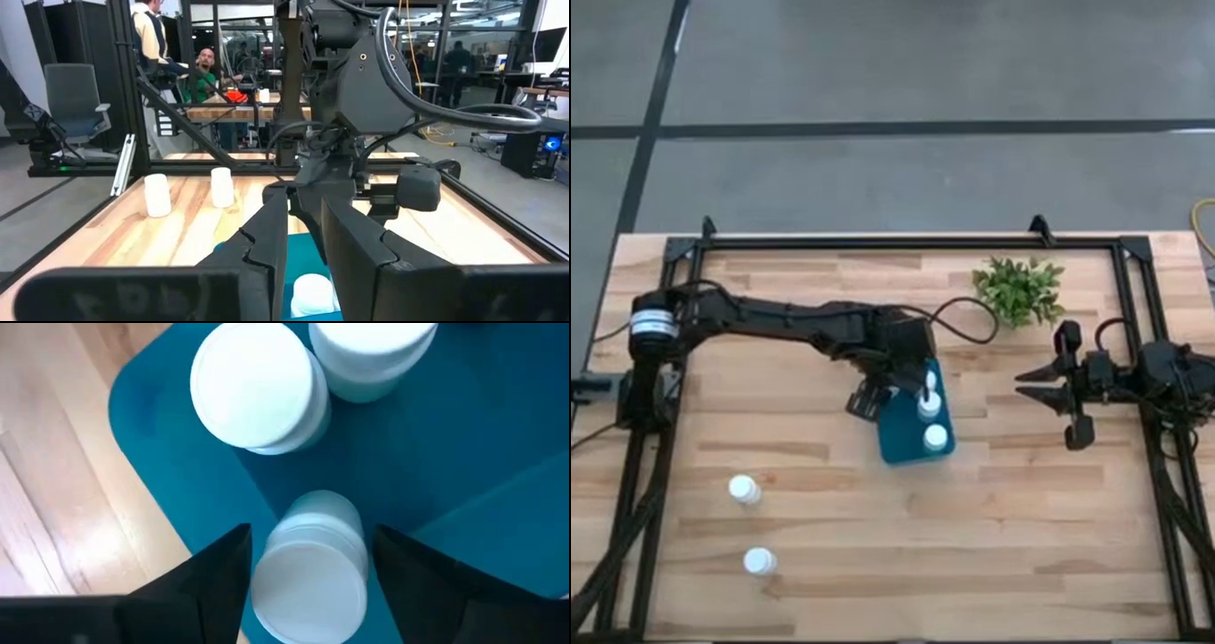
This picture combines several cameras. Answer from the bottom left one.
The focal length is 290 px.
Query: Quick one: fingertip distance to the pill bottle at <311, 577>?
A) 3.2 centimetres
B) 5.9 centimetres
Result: A
